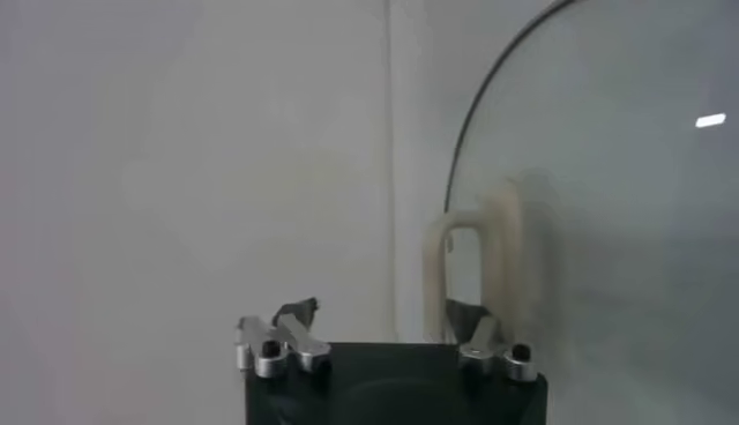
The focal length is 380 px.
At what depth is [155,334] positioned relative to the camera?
0.504 meters

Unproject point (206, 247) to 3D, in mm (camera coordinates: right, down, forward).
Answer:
(-222, 45, 510)

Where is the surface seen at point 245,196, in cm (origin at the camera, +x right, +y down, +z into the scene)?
(-17.1, -2.3, 51.6)

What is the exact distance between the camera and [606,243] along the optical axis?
0.168 metres

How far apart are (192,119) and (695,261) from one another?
52.9 cm

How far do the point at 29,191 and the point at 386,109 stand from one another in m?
0.469

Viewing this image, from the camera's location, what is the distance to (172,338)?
507 mm

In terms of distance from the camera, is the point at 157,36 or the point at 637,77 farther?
the point at 157,36

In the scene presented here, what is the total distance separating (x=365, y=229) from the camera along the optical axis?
0.540 m

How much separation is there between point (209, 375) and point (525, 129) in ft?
1.660

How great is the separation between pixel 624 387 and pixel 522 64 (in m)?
0.176

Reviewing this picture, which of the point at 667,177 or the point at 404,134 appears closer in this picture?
the point at 667,177

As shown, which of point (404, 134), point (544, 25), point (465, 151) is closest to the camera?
point (544, 25)

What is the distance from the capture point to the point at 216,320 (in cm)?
51.5

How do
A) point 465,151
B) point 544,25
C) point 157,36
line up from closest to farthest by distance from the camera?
1. point 544,25
2. point 465,151
3. point 157,36

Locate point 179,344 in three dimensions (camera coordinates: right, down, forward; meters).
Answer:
(-0.259, 0.176, 0.509)

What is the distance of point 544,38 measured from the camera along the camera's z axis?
0.204 meters

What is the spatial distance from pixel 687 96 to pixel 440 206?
0.224 metres

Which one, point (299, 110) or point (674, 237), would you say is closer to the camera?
point (674, 237)

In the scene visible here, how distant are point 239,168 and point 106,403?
0.357 meters

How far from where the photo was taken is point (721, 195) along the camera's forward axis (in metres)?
0.123

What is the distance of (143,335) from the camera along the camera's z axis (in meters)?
0.502

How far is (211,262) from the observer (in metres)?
0.512
